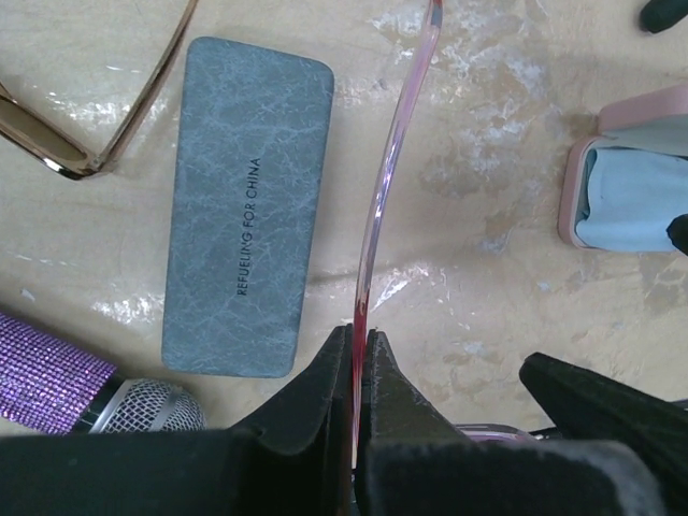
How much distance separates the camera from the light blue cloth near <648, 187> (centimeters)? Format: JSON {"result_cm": 29.4}
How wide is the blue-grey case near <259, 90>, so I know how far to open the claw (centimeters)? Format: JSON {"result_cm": 6.4}
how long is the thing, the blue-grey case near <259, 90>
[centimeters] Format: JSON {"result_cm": 15.7}
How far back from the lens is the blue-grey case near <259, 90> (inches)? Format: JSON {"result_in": 8.2}
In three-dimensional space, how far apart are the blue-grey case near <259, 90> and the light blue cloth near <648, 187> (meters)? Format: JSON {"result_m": 0.243}
